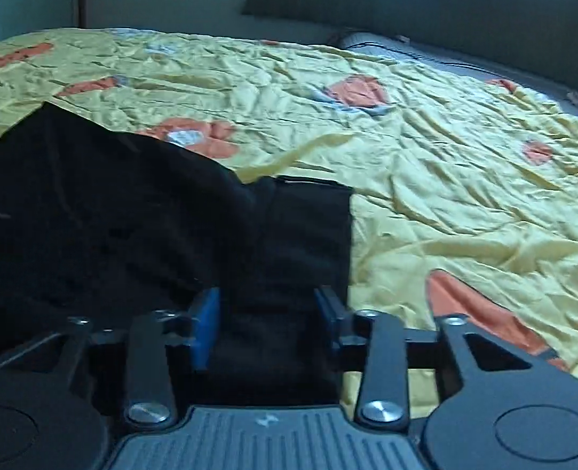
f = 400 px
Q1. Tell me how far into the scene pixel column 40, row 439 sits, measured from the camera. (in centimeters)
A1. Its depth is about 4.6 cm.

Q2. Could you figure out which of pixel column 110, row 146 and pixel column 64, row 219 is farther away?
A2. Pixel column 110, row 146.

Q3. I want to know how far pixel column 93, row 331 is from the camera. (in centimeters)
A3. The depth is 8.5 cm.

